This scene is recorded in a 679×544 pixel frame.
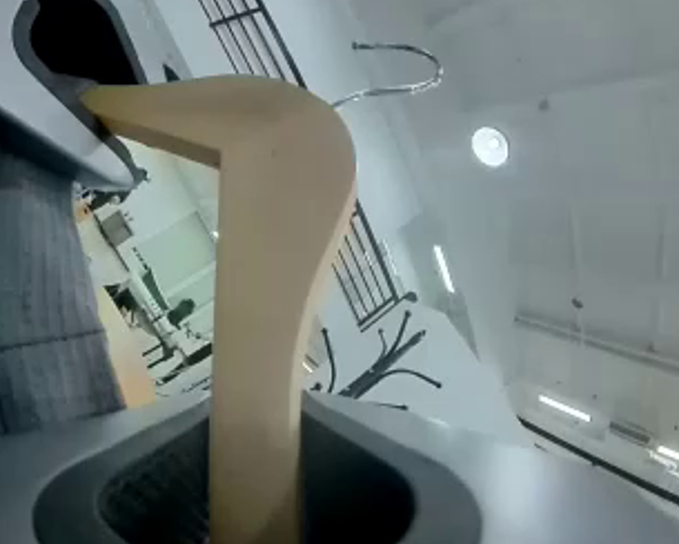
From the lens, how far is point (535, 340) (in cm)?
624.2

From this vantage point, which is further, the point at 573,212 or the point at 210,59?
the point at 573,212

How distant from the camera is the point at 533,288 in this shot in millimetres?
5798

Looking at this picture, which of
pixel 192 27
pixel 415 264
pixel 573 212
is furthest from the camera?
pixel 415 264

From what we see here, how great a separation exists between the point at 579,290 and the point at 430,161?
3.17 m

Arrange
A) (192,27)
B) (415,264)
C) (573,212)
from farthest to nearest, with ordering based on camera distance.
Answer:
(415,264) → (573,212) → (192,27)

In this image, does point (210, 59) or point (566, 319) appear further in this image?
point (566, 319)

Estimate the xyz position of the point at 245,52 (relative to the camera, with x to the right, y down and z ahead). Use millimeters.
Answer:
(-1056, -2641, 3424)

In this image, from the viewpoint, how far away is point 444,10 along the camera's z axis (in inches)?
152.11

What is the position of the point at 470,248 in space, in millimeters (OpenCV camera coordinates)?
(2335, -379, 5937)

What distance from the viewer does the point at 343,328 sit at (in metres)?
4.71

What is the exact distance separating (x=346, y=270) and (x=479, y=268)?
2799mm

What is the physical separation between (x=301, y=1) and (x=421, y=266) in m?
5.17

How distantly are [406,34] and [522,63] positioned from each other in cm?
172.7

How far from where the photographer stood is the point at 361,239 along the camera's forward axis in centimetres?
475.2

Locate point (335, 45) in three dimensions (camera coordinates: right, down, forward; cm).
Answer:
(3.7, -314.7, 412.0)

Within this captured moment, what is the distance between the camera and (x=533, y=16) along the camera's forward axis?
3.18 meters

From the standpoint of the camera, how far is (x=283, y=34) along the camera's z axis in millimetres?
3694

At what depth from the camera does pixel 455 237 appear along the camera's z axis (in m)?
5.75

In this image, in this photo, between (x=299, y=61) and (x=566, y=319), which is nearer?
(x=299, y=61)

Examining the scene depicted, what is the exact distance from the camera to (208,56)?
3231 millimetres

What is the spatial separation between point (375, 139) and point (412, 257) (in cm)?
272.4

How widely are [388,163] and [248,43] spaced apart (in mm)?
2600
